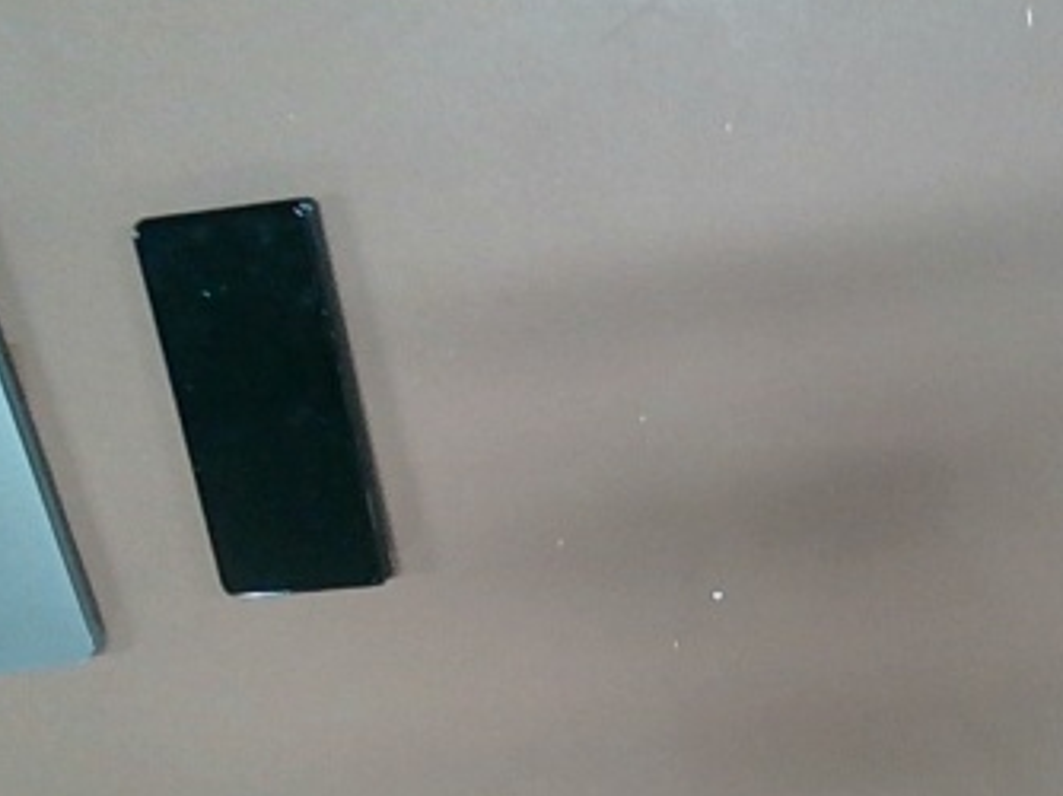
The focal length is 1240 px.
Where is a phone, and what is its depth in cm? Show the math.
Location: (243, 294)
Opposite edges: (223, 212), (308, 591)
Apparent span = √((308 − 223)² + (591 − 212)²) = 388 px
Actual span ≈ 15.7 cm
Depth = focal length × actual span / apparent span = 1240 × 15.7 / 388 = 50.2 cm
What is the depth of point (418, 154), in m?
0.460
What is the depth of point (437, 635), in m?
0.530
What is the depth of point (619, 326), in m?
0.479
